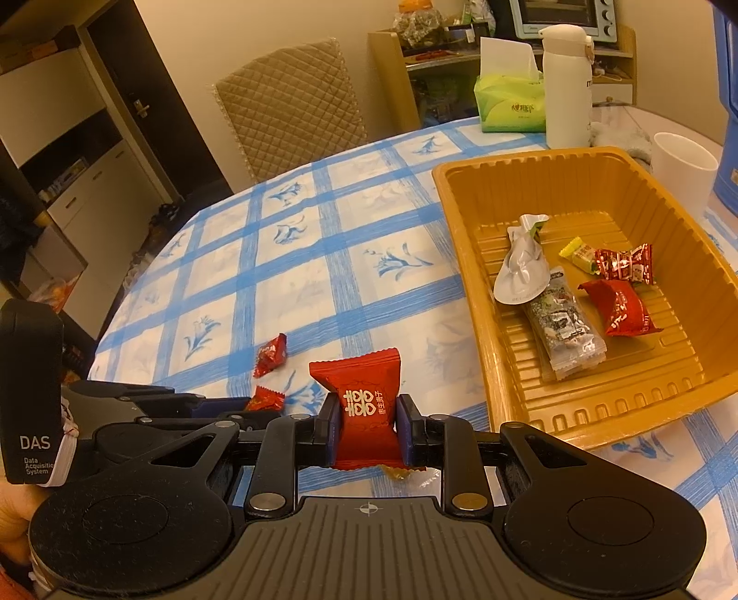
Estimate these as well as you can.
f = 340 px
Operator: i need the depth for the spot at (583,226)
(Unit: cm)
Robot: Roughly 28.9 cm
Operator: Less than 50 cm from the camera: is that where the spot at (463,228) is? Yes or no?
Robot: Yes
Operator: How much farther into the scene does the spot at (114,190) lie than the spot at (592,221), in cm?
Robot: Roughly 166.6 cm
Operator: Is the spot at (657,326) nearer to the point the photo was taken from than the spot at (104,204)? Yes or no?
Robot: Yes
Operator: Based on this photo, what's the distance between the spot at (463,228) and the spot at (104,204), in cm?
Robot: Roughly 265.3 cm
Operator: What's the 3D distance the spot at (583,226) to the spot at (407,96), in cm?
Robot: Roughly 79.6 cm
